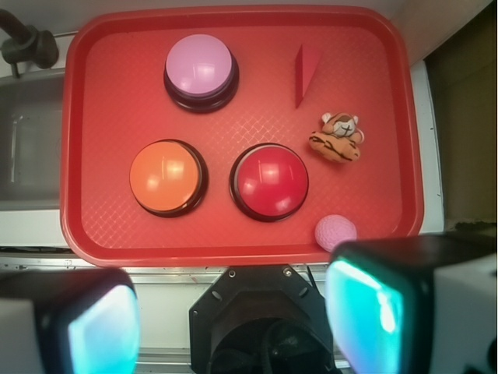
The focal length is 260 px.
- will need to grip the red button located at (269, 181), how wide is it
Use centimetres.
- 8.3 cm
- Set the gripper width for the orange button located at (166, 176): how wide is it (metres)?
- 0.081 m
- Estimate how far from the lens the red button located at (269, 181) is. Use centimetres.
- 26.4 cm
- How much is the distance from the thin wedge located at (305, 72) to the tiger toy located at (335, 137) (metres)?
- 0.078 m
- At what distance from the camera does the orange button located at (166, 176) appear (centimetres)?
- 26.2 cm
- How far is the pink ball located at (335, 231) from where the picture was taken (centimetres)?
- 27.2 cm
